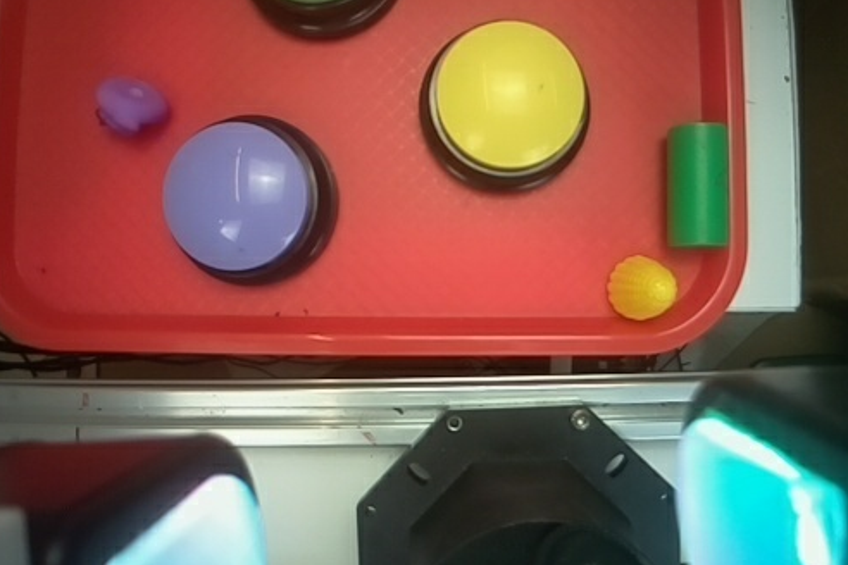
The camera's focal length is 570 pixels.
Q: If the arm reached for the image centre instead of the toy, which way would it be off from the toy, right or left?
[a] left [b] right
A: b
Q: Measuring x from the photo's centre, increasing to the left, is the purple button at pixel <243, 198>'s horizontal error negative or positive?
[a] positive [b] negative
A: a
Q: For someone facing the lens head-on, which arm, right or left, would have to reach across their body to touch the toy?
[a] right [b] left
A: b
